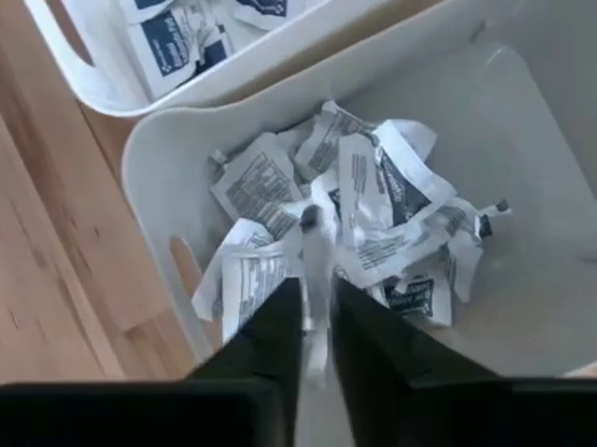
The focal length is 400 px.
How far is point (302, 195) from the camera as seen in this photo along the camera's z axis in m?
0.187

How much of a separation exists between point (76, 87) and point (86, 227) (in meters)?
0.104

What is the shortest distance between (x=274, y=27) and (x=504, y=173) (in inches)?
5.52

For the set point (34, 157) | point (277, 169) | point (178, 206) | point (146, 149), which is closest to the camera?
point (146, 149)

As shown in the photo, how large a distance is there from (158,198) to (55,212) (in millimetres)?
108

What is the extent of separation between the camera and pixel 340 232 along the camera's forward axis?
181 millimetres

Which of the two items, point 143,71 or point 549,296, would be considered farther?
point 143,71

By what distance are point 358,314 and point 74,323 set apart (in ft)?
0.656

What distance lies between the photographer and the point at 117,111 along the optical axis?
0.138m

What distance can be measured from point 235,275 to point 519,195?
148 millimetres

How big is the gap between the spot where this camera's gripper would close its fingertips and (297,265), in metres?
0.064

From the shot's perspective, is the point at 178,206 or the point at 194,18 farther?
the point at 194,18

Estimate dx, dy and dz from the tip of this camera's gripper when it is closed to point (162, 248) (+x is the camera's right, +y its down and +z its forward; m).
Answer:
(-0.054, -0.009, 0.033)

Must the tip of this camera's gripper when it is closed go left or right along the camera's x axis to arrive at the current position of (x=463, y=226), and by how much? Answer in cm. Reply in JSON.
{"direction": "right", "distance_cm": 6.7}

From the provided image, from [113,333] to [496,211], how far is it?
0.210 m

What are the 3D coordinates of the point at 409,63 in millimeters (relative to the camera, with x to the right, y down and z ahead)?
(54, -78, 198)

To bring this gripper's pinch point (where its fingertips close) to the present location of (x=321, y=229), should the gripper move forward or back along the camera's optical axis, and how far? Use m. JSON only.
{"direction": "forward", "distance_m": 0.068}

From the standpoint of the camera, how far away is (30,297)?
0.222 m

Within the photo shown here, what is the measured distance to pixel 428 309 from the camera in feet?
0.636

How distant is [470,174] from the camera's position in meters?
0.208

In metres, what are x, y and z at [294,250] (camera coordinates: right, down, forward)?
(-0.002, 0.011, 0.174)

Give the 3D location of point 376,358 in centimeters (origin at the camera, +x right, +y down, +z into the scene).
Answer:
(1.3, 2.2, 6.7)

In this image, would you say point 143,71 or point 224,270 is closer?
point 224,270

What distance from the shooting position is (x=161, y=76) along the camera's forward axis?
0.679ft

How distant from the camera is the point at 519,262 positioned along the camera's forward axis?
8.13 inches

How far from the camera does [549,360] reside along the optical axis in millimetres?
138

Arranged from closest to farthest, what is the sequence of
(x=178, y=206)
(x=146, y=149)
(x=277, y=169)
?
(x=146, y=149)
(x=178, y=206)
(x=277, y=169)
